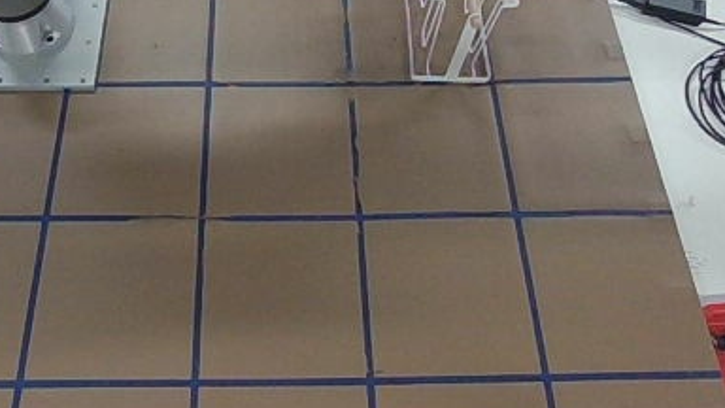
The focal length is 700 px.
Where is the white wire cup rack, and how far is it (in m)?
(454, 10), 1.237 m
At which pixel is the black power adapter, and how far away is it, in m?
(659, 0), 1.331 m
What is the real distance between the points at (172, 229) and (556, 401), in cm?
58.2
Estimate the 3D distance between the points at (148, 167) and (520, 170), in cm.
58.6
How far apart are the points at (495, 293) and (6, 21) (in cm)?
87.1
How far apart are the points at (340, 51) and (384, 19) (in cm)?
10.8
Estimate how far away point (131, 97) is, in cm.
117.2
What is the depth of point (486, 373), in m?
0.947
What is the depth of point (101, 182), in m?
1.091
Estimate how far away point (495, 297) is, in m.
0.998
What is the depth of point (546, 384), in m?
0.940
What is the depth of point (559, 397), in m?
0.929
